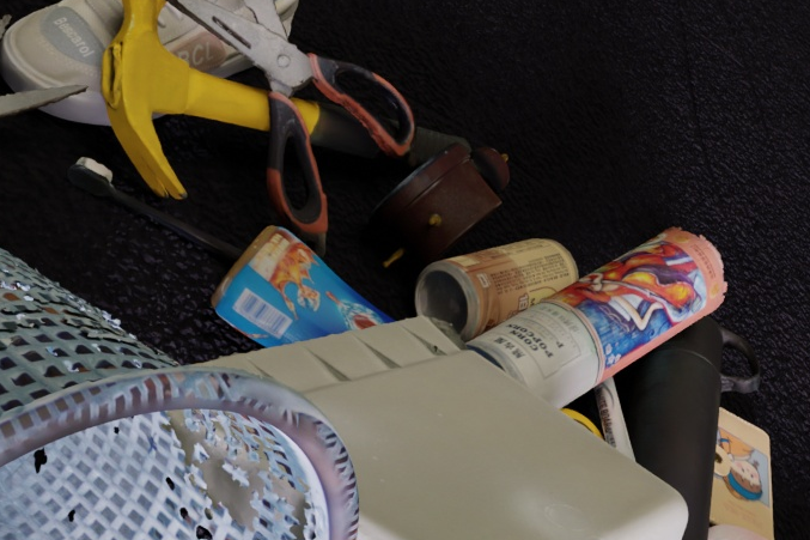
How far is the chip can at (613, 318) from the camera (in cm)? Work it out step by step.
Edge pixels: (513, 376), (719, 252)
True span across the line of sight: about 16.2 cm
Span in the image = sqrt((719 - 513)^2 + (376 - 252)^2) = 240 px
Focal length: about 1100 px
Distance = focal length * true span / span in the image = 1100 * 16.2 / 240 = 74.2 cm
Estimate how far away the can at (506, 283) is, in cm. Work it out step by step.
Edge pixels: (418, 315), (556, 241)
True span across the line of sight: about 10.8 cm
Span in the image = sqrt((556 - 418)^2 + (315 - 241)^2) = 157 px
Distance = focal length * true span / span in the image = 1100 * 10.8 / 157 = 75.7 cm
